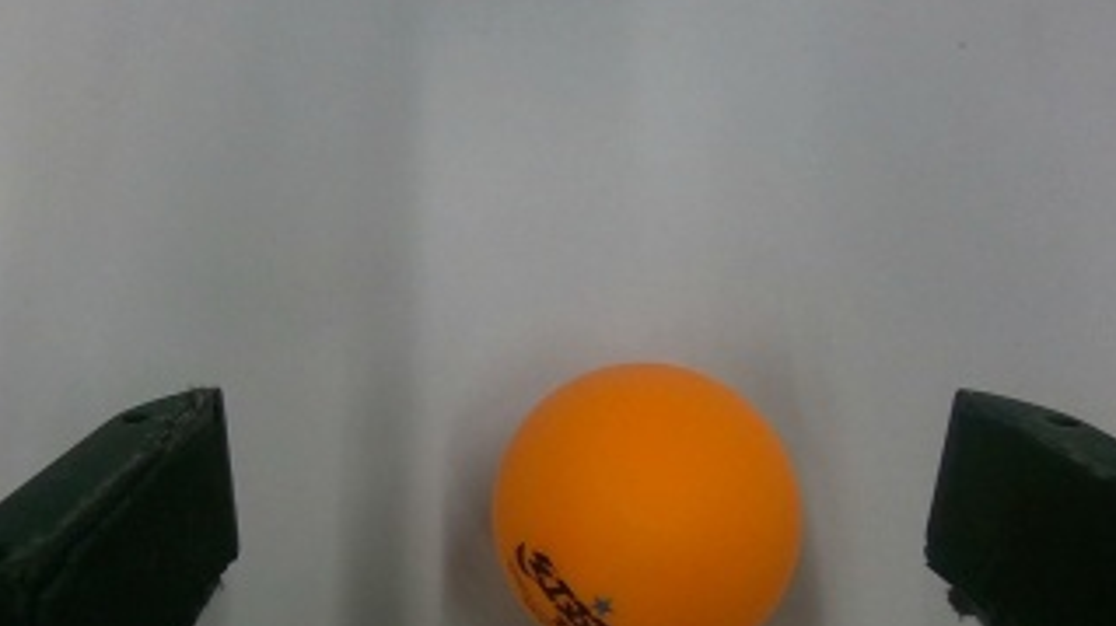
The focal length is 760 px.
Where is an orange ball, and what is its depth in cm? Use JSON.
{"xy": [645, 491], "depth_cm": 8.8}
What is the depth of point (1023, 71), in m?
0.137
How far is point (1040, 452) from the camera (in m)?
0.076
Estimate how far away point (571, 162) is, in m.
0.137
